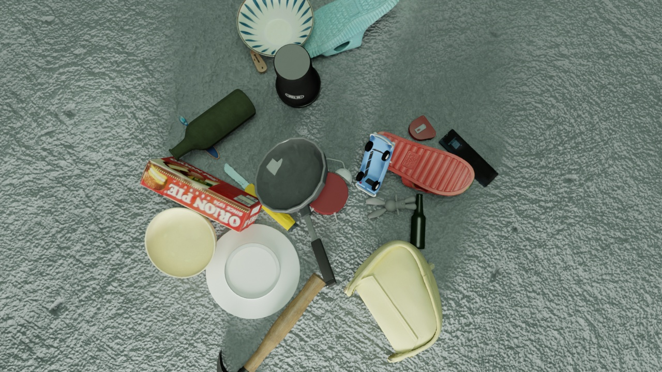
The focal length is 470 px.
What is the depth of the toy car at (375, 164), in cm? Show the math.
Edge pixels: (382, 135), (365, 193)
True size ~ 13.0 cm
Size in the image = sqrt((382 - 365)**2 + (193 - 135)**2) = 60 px
Distance from the camera = focal length * true size / size in the image = 470 * 13.0 / 60 = 101.8 cm
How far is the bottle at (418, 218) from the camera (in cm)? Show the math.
Edge pixels: (419, 193), (417, 248)
True size ~ 12.3 cm
Size in the image = sqrt((419 - 417)**2 + (248 - 193)**2) = 55 px
Distance from the camera = focal length * true size / size in the image = 470 * 12.3 / 55 = 105.1 cm
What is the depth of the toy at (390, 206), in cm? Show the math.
Edge pixels: (366, 204), (415, 196)
True size ~ 11.1 cm
Size in the image = sqrt((415 - 366)**2 + (204 - 196)**2) = 50 px
Distance from the camera = focal length * true size / size in the image = 470 * 11.1 / 50 = 104.3 cm
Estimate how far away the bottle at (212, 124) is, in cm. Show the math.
Edge pixels: (172, 156), (249, 98)
True size ~ 21.4 cm
Size in the image = sqrt((249 - 172)**2 + (156 - 98)**2) = 96 px
Distance from the camera = focal length * true size / size in the image = 470 * 21.4 / 96 = 104.8 cm
